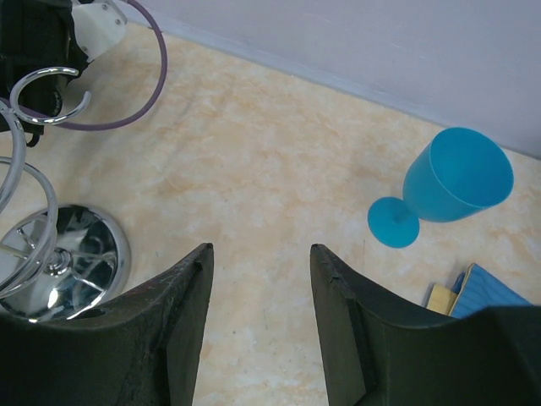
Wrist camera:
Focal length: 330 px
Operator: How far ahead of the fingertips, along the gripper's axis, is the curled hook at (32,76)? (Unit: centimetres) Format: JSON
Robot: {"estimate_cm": 21.2}
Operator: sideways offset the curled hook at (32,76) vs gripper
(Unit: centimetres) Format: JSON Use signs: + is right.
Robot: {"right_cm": -22.0}
